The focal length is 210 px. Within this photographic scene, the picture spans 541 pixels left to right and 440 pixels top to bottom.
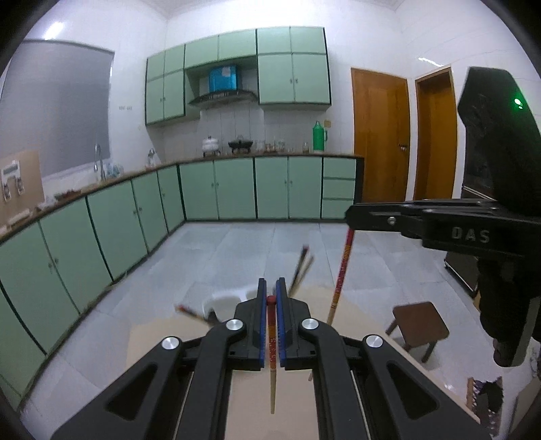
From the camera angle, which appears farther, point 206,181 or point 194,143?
point 194,143

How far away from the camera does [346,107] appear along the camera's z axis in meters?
2.206

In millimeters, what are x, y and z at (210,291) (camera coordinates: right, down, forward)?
(-401, 410, 1306)

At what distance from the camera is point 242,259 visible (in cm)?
167.7

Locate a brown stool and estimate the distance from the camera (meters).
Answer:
(419, 326), 0.646 meters

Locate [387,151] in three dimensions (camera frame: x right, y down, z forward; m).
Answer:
(1.604, -1.082, 2.363)

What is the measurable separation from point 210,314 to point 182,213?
7.679ft

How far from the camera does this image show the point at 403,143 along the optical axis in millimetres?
2275

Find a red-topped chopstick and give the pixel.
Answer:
(272,355)

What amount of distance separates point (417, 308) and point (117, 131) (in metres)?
2.994

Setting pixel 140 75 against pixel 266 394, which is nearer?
pixel 266 394

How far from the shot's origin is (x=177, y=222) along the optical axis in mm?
2295

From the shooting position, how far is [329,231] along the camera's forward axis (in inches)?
83.10

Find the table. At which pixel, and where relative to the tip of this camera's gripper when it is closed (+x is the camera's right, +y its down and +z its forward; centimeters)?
(290, 406), offset (3.5, 26.5, 12.8)

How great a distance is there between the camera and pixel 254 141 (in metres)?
2.479

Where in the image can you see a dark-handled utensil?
(192, 311)

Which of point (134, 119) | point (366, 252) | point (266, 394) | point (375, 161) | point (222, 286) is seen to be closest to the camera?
point (266, 394)

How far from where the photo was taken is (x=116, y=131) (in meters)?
1.648

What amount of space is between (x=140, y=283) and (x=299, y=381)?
1.495m

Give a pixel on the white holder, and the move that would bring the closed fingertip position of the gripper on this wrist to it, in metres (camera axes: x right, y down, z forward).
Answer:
[225,303], offset (-0.084, 0.100, 0.233)

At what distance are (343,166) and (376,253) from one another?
967mm

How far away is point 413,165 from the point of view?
233.2cm
